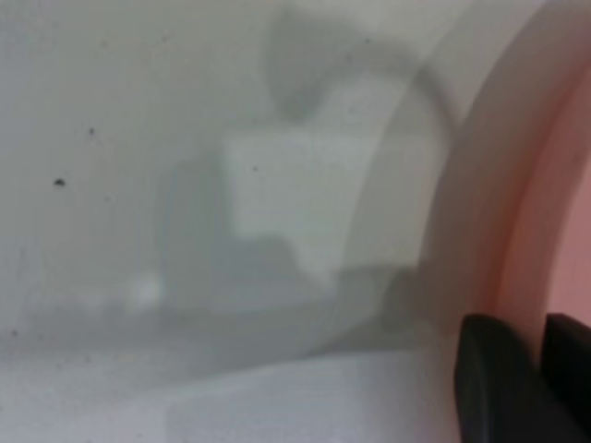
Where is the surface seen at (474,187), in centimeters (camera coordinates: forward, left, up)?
(13.5, -4.1, 0.9)

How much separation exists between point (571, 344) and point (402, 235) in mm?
44

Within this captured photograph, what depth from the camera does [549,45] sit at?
0.451 ft

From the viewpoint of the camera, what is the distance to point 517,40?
139mm

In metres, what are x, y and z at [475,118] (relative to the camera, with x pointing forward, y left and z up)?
(0.134, -0.041, 0.026)

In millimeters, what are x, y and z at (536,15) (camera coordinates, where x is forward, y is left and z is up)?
(147, -61, 55)

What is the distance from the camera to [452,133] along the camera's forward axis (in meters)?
0.134

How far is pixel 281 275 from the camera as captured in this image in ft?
0.430

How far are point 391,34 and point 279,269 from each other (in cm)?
6.1

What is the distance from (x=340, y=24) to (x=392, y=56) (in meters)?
0.015

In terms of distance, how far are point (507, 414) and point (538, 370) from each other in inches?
1.10

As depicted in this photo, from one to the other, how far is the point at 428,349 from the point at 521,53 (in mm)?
74

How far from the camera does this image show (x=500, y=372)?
10.0cm

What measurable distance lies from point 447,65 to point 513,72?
1.6 cm

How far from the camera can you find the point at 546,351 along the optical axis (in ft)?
0.368

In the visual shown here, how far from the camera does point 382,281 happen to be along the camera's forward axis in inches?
5.54

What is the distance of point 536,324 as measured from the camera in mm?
119

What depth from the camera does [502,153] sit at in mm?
135

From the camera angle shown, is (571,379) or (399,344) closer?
(571,379)
